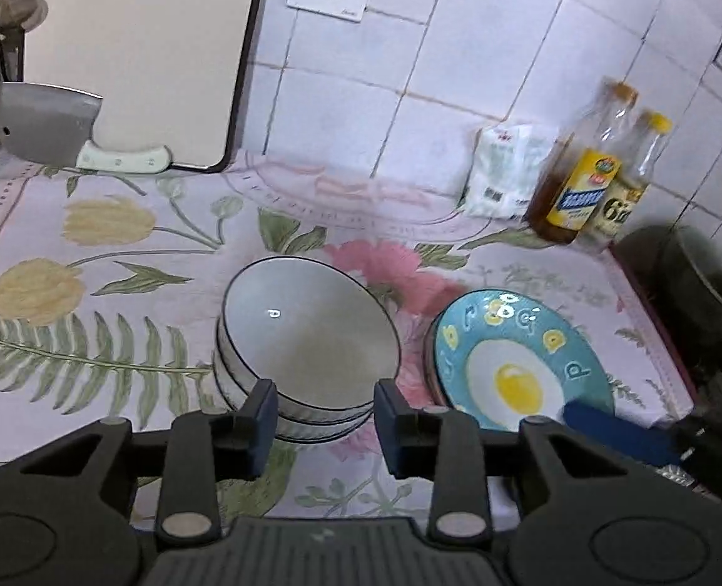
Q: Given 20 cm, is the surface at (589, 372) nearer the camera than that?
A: No
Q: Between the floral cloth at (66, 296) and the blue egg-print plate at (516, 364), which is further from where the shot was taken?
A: The blue egg-print plate
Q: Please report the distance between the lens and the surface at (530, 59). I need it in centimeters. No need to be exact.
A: About 52 cm
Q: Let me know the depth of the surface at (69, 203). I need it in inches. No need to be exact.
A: About 17 in
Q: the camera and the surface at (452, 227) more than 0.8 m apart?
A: No
